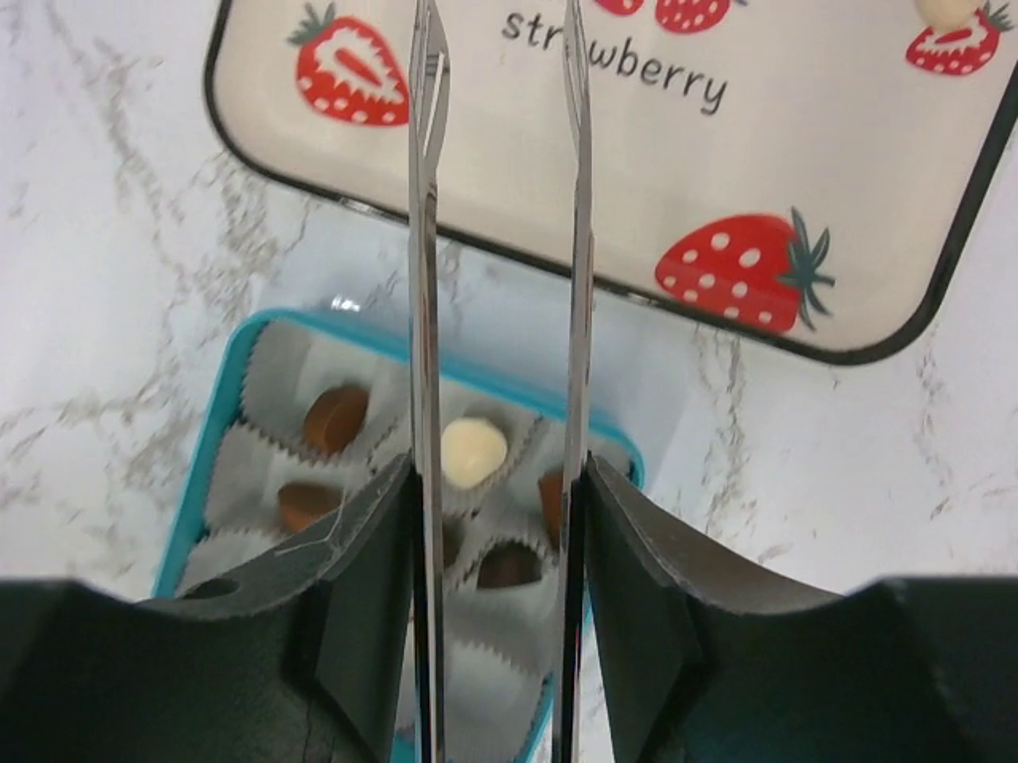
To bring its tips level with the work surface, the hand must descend 164 millimeters.
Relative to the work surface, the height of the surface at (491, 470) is 21 millimeters.
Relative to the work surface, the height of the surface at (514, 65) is 0 millimeters.
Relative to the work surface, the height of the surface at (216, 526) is 24 millimeters.
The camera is 309 millimeters above the work surface.
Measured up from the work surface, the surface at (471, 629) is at 20 millimeters.
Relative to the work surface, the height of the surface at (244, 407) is 28 millimeters.
